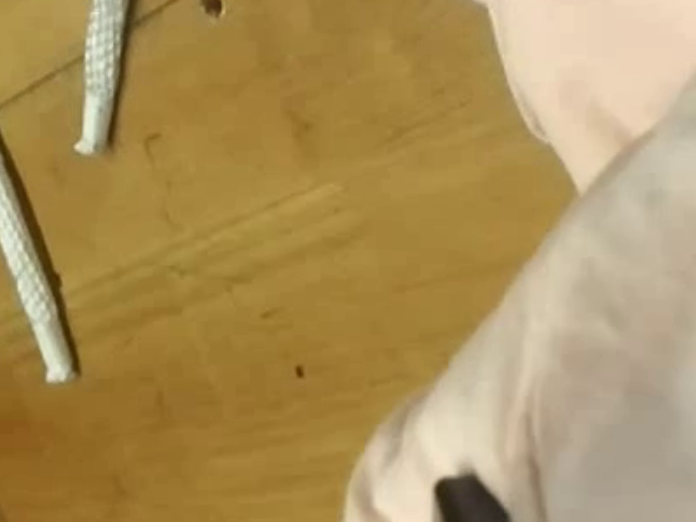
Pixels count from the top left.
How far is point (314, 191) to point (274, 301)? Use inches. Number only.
2.1

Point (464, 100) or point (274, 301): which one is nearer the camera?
point (464, 100)

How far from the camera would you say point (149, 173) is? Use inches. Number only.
19.7

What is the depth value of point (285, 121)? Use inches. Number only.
17.4

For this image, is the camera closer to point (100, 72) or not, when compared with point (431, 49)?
No.

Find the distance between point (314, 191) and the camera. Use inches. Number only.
17.5

